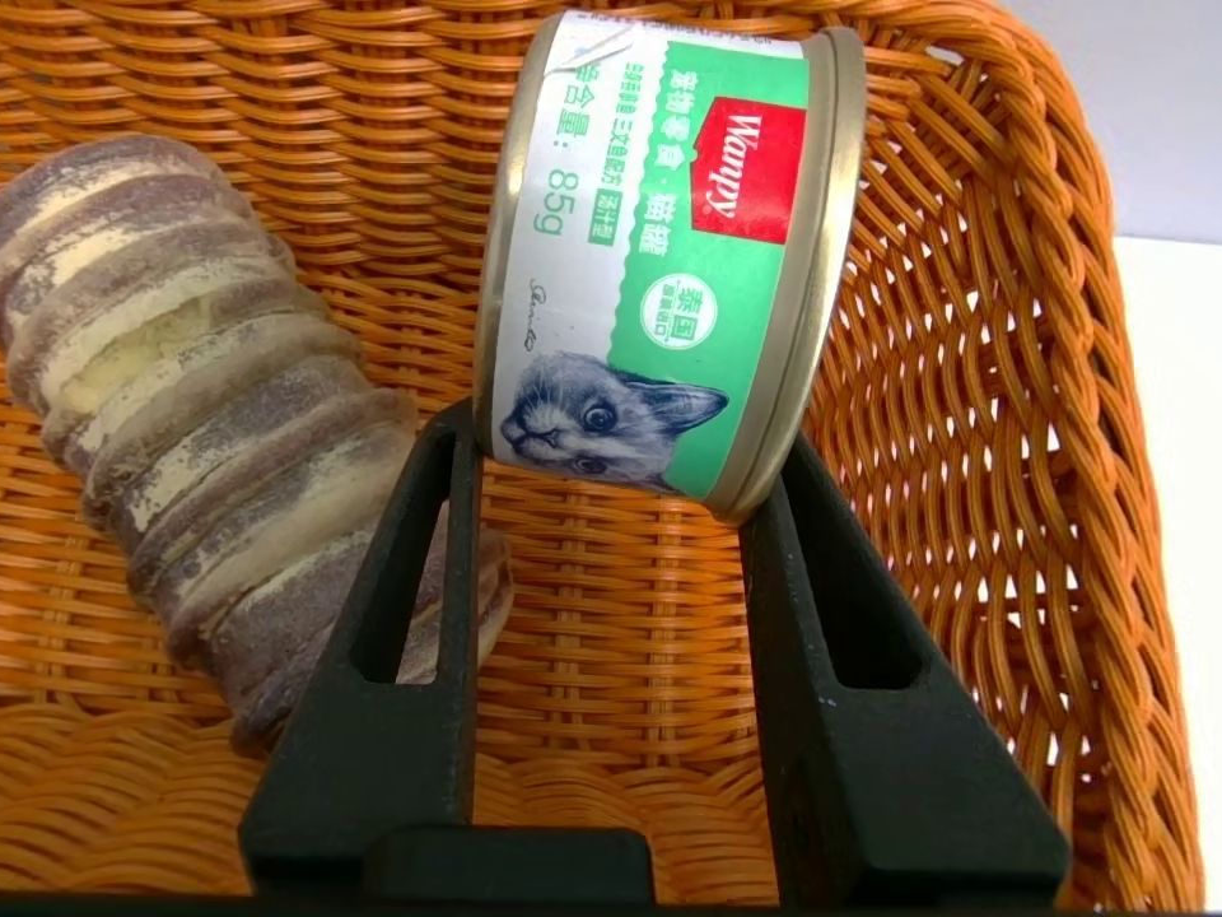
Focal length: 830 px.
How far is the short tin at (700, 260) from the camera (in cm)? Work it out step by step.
True size ≈ 4.2 cm
Opposite edges: (490, 225), (838, 283)
Apparent size = √((838 - 490)² + (283 - 225)²) = 353 px
Depth = focal length · true size / apparent size = 830 · 4.2 / 353 = 9.9 cm
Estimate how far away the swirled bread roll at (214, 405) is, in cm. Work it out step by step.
True size ≈ 6.4 cm
Opposite edges: (84, 506), (329, 317)
Apparent size = √((329 - 84)² + (506 - 317)²) = 309 px
Depth = focal length · true size / apparent size = 830 · 6.4 / 309 = 17.2 cm
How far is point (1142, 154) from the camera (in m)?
0.25
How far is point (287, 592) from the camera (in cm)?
15.6
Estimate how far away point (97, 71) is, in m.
0.19
